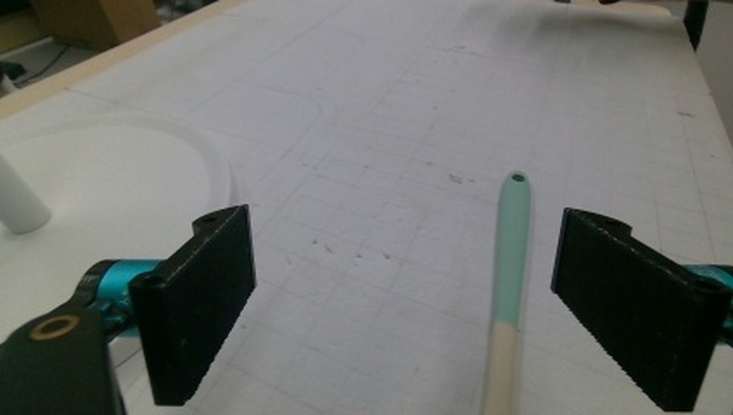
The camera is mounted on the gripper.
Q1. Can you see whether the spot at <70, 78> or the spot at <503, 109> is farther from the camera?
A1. Between the spot at <70, 78> and the spot at <503, 109>, the more distant from the lens is the spot at <70, 78>.

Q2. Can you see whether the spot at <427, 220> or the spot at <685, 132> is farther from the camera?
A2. Between the spot at <427, 220> and the spot at <685, 132>, the more distant from the lens is the spot at <685, 132>.

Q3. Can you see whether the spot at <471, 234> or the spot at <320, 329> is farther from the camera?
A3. Between the spot at <471, 234> and the spot at <320, 329>, the more distant from the lens is the spot at <471, 234>.

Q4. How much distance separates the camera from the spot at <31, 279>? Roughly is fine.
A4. In this image, the depth of the spot at <31, 279> is roughly 7 inches.

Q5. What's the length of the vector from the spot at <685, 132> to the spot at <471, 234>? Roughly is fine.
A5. The real-world distance between the spot at <685, 132> and the spot at <471, 234> is approximately 8 inches.

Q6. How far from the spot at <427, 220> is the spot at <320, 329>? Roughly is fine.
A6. Taking depth into account, the spot at <320, 329> and the spot at <427, 220> are 3 inches apart.

